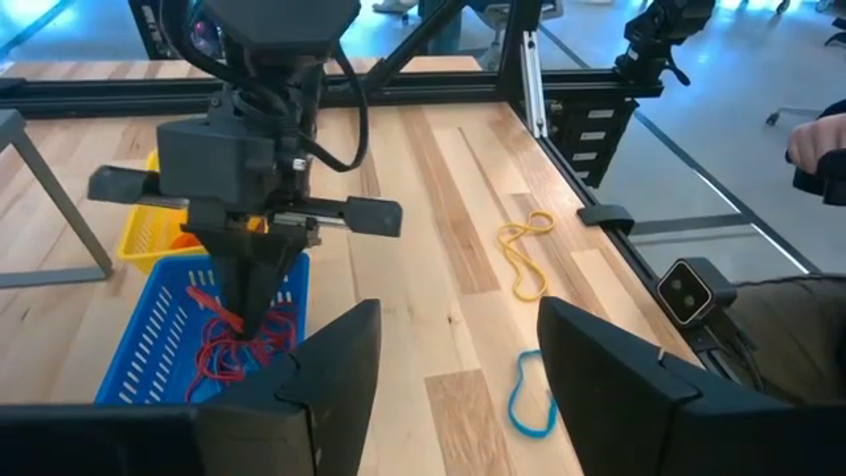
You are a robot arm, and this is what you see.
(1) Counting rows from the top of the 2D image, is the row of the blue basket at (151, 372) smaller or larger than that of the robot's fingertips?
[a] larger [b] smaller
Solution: a
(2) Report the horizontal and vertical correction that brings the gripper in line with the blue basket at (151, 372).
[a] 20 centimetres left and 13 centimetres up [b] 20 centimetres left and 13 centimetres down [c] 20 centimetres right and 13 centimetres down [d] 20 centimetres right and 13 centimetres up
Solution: b
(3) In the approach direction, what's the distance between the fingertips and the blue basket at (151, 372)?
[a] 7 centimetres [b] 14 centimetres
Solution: b
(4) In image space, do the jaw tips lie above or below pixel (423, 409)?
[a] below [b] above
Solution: b
